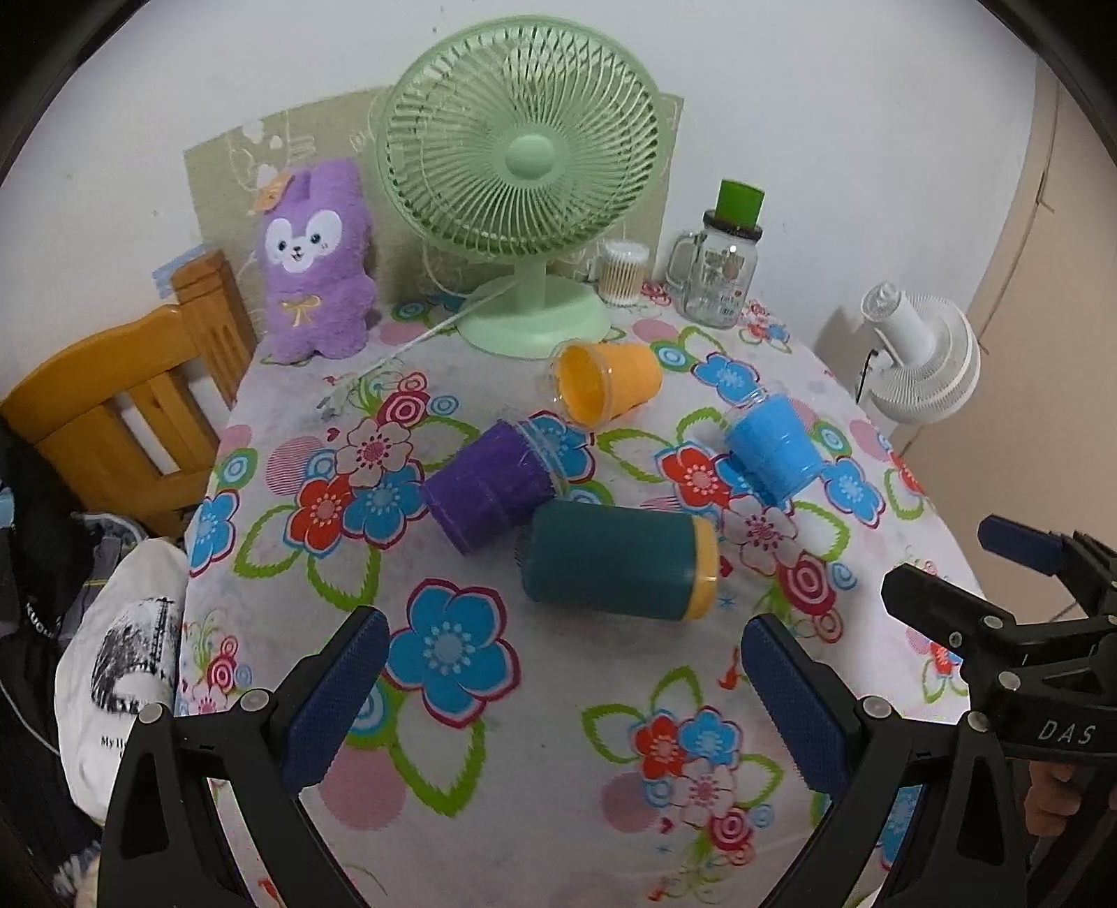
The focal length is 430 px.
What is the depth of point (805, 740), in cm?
7.0
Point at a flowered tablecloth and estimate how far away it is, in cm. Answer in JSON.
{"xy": [489, 804], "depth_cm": 18.8}
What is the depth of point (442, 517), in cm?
24.8
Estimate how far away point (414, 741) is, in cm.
20.6
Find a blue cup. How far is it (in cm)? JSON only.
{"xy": [772, 448], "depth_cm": 30.3}
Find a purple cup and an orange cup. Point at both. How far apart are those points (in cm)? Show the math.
Purple cup: pixel (486, 486), depth ≈ 25.3 cm
Orange cup: pixel (608, 381), depth ≈ 31.5 cm
Gap in the image plane ≈ 11.2 cm
Depth gap = 31.5 − 25.3 = 6.2 cm
Total distance = √(gap in the image plane² + depth gap²) = √(11.2² + 6.2²) = 12.8 cm
